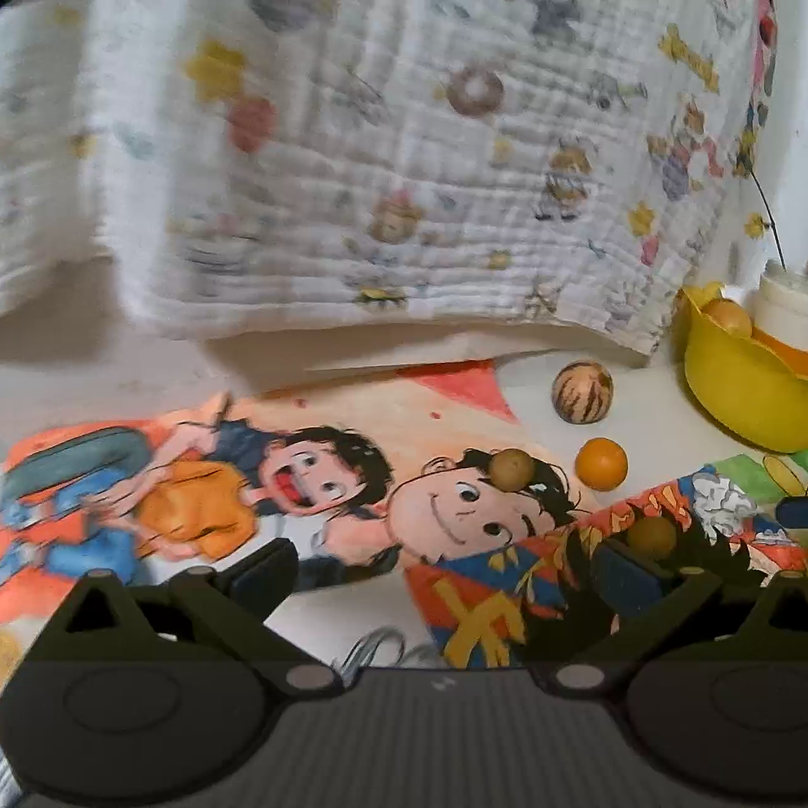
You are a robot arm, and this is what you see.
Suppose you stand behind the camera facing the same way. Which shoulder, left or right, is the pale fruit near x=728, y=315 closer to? right
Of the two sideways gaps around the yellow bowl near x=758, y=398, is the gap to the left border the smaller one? no
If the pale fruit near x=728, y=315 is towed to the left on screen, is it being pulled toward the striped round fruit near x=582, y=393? yes
